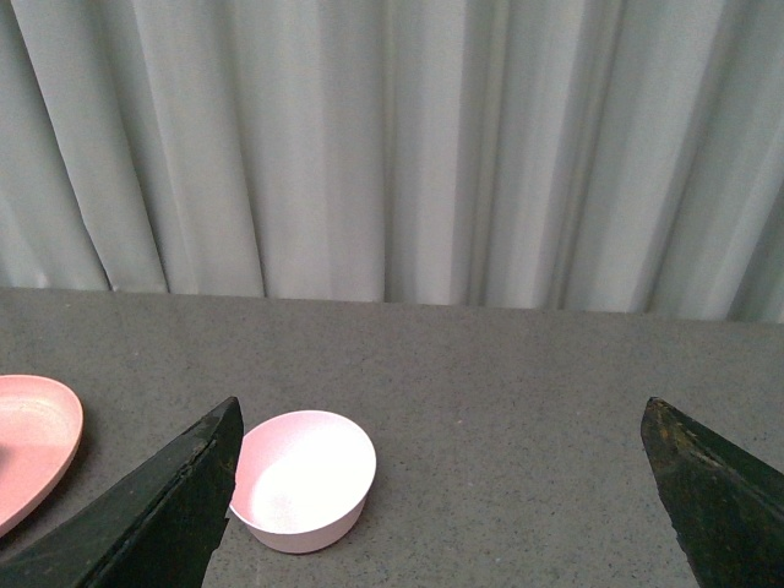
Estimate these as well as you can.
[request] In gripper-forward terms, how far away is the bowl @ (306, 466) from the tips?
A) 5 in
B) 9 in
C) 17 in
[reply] B
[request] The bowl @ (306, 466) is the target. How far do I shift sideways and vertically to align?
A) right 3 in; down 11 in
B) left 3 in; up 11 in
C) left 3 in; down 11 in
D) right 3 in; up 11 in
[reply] C
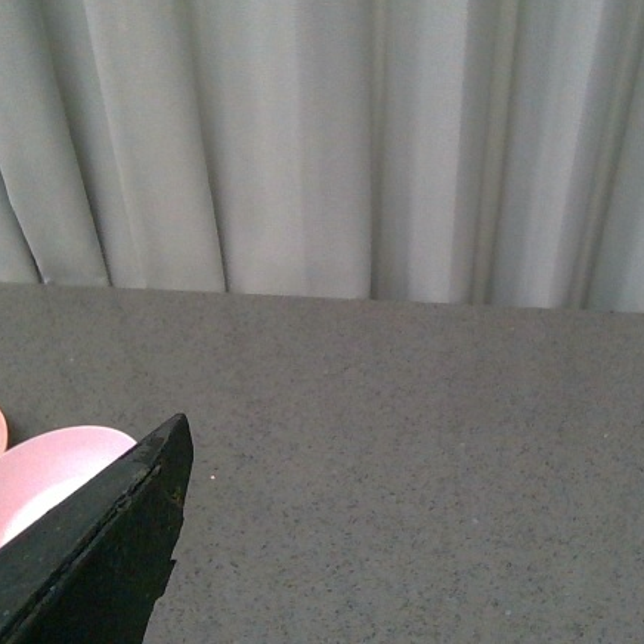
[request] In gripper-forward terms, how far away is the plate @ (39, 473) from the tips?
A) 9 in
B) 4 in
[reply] A
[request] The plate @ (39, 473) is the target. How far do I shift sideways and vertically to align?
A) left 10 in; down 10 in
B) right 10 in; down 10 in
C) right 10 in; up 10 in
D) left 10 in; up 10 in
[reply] A
